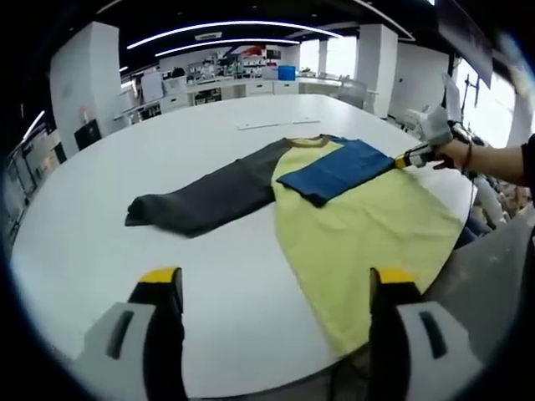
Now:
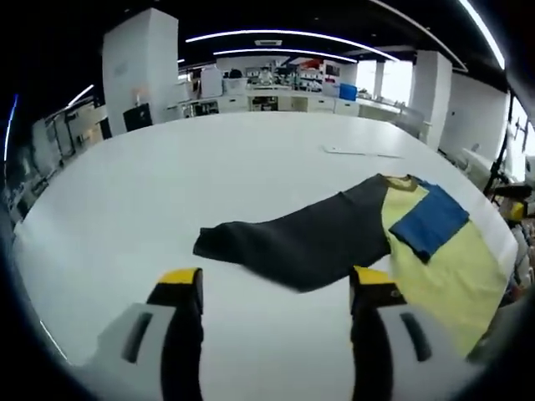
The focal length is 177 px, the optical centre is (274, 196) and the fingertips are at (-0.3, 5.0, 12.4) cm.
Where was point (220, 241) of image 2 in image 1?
[138, 211]
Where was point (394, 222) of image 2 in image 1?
[285, 173]
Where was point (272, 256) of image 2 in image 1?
[172, 215]
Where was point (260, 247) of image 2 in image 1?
[164, 210]
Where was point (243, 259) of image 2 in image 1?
[153, 221]
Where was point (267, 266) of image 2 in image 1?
[169, 223]
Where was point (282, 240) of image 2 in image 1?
[181, 202]
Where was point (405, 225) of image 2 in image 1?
[298, 174]
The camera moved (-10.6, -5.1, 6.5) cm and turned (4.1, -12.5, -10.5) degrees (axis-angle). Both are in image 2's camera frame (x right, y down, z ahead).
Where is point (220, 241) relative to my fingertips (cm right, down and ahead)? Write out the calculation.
Same point in image 1: (138, 211)
Lens distortion: too large to triangulate
Depth ≈ 20.9 cm
Right of the camera ≈ -6.8 cm
Down from the camera ≈ 5.6 cm
From the fingertips = (right, down, depth) - fingertips = (-6.8, 5.6, 20.9) - (-0.3, 5.0, 12.4) = (-6.5, 0.6, 8.5) cm
Between the fingers? no
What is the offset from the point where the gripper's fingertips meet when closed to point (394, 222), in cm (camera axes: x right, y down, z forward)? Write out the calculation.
Same point in image 1: (285, 173)
Lens distortion: too large to triangulate
Depth ≈ 24.6 cm
Right of the camera ≈ 20.4 cm
Down from the camera ≈ 4.4 cm
From the fingertips = (right, down, depth) - fingertips = (20.4, 4.4, 24.6) - (-0.3, 5.0, 12.4) = (20.7, -0.6, 12.2) cm
Between the fingers? no
